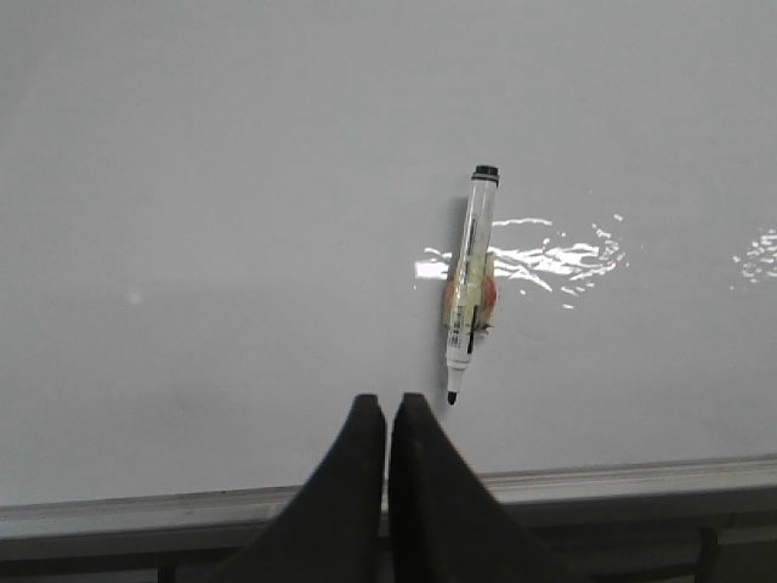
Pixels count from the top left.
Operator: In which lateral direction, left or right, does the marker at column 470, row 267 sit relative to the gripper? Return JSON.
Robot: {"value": "right"}
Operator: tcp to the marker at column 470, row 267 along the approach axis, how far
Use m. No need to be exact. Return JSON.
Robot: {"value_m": 0.21}
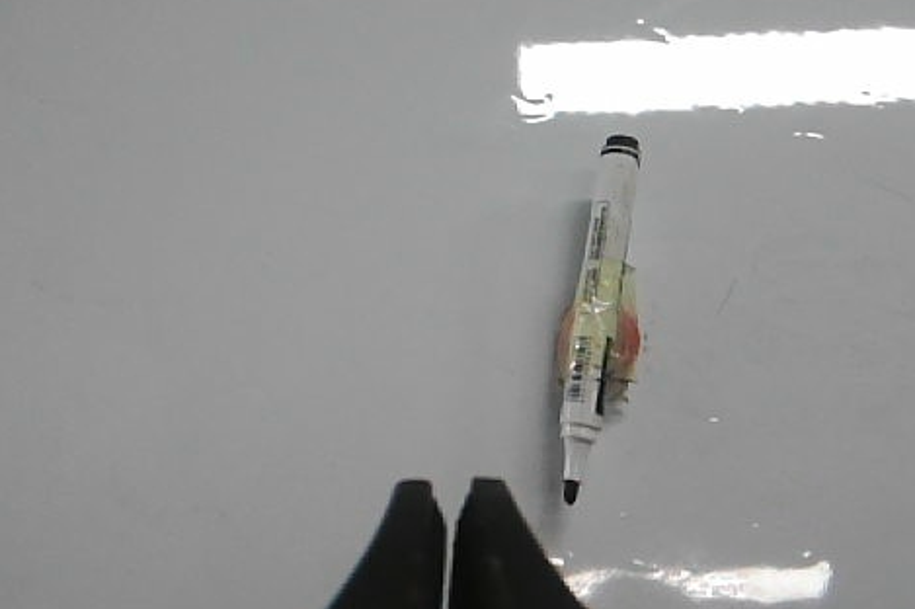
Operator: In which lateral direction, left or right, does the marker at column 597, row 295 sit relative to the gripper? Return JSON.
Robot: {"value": "right"}
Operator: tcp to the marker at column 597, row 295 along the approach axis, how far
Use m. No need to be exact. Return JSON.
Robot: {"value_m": 0.22}
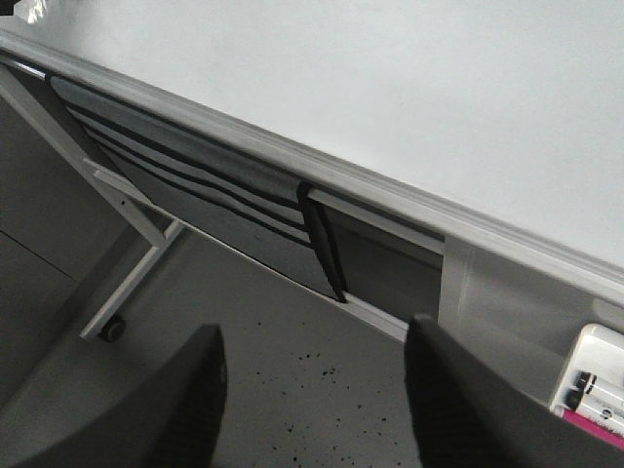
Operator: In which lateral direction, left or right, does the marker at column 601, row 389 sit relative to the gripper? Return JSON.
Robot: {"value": "right"}
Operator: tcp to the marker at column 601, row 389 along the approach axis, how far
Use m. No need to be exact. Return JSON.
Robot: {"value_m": 0.18}
